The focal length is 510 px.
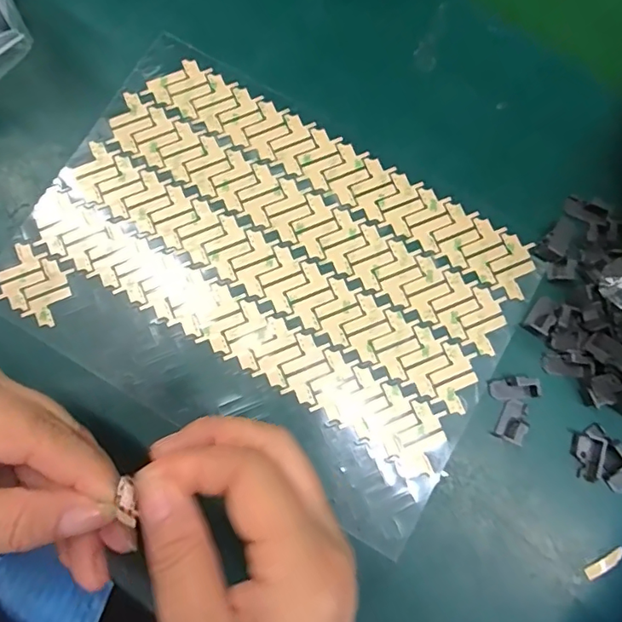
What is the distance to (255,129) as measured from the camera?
275 millimetres

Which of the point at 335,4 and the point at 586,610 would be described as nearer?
the point at 586,610

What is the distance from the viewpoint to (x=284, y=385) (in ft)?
0.827

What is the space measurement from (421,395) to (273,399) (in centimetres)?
7.3

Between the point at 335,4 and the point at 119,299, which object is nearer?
the point at 119,299

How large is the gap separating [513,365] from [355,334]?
0.081 metres

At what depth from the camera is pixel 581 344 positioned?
0.249 metres

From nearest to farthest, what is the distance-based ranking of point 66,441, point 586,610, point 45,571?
point 66,441
point 586,610
point 45,571

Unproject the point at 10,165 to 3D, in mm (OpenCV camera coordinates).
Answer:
(-163, -79, 270)

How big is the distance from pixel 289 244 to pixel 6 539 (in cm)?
17.3

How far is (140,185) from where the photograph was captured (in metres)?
0.268

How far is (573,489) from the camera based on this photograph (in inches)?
9.78

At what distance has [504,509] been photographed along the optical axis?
9.72 inches

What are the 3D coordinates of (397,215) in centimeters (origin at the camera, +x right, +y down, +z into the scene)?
(4.6, -5.0, 26.9)

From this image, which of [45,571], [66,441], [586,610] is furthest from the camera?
[45,571]

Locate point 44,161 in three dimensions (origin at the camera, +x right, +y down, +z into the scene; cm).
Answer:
(-14.4, -8.1, 27.1)

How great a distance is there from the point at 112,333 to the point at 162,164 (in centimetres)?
9.5

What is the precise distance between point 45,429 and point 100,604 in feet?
0.542

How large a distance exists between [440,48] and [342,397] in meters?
0.204

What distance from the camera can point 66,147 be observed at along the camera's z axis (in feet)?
0.893

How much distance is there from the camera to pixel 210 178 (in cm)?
26.9

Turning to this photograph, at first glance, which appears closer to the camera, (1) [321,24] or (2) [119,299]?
(2) [119,299]

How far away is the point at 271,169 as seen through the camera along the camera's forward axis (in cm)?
27.0
